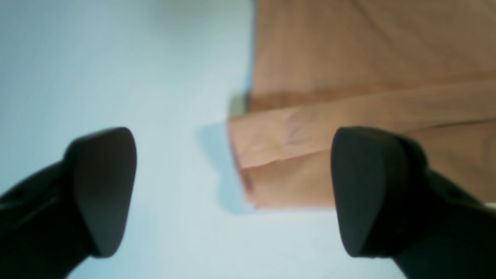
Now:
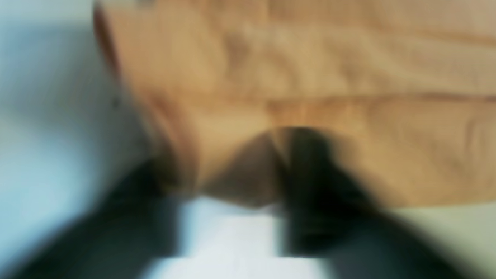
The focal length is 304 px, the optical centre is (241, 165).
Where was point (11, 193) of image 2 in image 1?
[206, 208]
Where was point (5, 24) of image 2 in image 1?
[200, 132]
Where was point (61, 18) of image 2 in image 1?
[222, 125]
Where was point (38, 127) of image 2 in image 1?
[215, 176]
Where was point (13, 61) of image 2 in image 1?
[204, 148]
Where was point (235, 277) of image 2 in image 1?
[320, 254]
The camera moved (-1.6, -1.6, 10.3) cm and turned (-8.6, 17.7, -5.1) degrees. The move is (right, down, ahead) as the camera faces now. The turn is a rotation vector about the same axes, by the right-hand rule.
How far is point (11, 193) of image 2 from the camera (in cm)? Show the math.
Match in image 1: (206, 208)
Lens distortion: small
With the camera's turn undone = (206, 208) rotated by (8.6, -17.7, 5.1) degrees = (103, 156)
Shift in x = 103 - 11 = 92 px
Pixels from centre = 103 - 241 = -138 px
Depth = (focal length × move right - pixels from centre × move ahead) / shift = (304 × (-1.6) - (-138) × 10.3) / 92 = (-486.4 - (-1421.4)) / 92 = 935 / 92 = 10.2 cm
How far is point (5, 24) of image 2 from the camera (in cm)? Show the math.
Match in image 1: (200, 132)
Lens distortion: small
With the camera's turn undone = (200, 132) rotated by (8.6, -17.7, 5.1) degrees = (100, 70)
Shift in x = 100 - 5 = 95 px
Pixels from centre = 100 - 241 = -141 px
Depth = (focal length × move right - pixels from centre × move ahead) / shift = (304 × (-1.6) - (-141) × 10.3) / 95 = (-486.4 - (-1452.3)) / 95 = 965.9 / 95 = 10.2 cm
